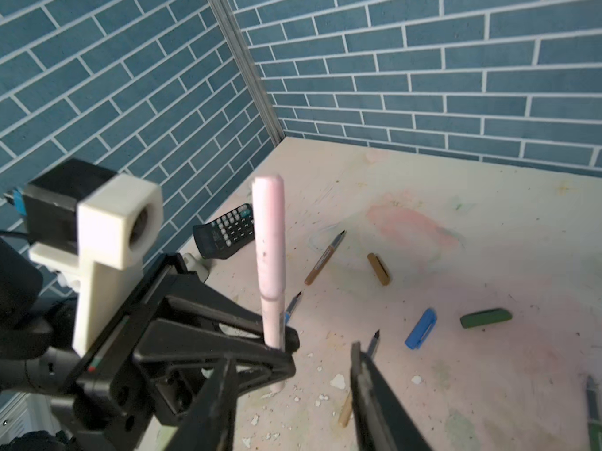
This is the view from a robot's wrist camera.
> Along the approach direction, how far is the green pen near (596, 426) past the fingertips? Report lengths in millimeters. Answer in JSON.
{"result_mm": 102}
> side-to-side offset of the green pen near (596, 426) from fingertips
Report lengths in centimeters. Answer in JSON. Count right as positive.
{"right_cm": 30.4}
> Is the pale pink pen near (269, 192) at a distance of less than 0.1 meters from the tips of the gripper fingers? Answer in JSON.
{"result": true}
